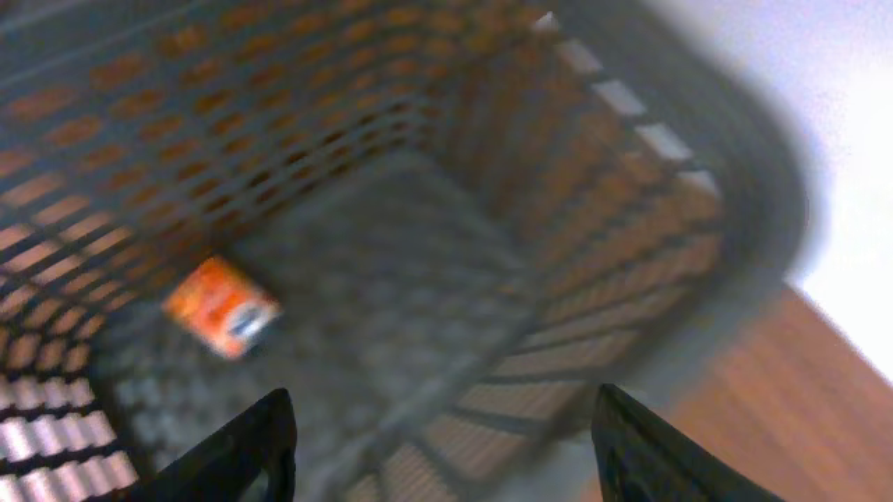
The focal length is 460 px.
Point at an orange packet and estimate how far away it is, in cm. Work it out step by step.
Position in the image: (218, 304)
Opposite edges: (186, 279), (257, 336)
Apparent size = sqrt((257 - 186)**2 + (336 - 279)**2) = 91 px
True size ~ 7.7 cm
Depth = focal length * true size / apparent size = 460 * 7.7 / 91 = 38.9 cm
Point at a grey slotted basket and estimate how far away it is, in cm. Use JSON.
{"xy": [497, 187], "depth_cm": 41.3}
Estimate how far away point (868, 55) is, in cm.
35.2
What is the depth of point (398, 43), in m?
0.353
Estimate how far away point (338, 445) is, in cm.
36.6
